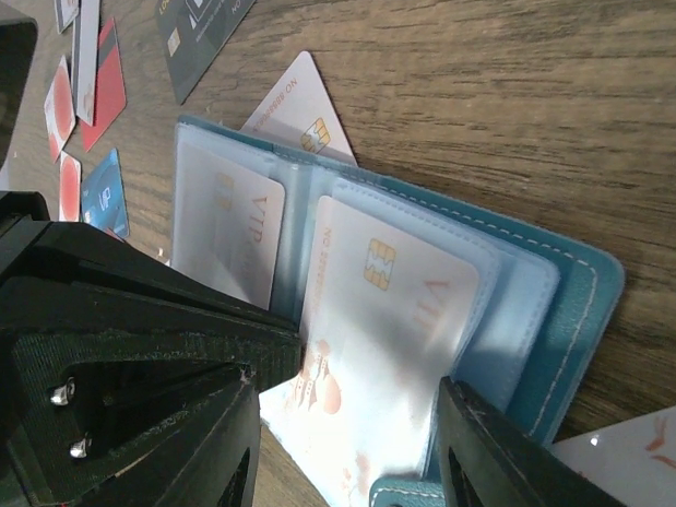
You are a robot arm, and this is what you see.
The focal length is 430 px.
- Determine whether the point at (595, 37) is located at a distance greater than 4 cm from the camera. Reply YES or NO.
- YES
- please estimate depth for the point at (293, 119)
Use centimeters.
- 13.8 cm
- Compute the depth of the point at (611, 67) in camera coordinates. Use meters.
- 0.076 m
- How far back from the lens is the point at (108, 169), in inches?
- 10.5 in
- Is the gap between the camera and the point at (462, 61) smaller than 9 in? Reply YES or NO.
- YES
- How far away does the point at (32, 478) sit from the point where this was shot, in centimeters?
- 10.7 cm
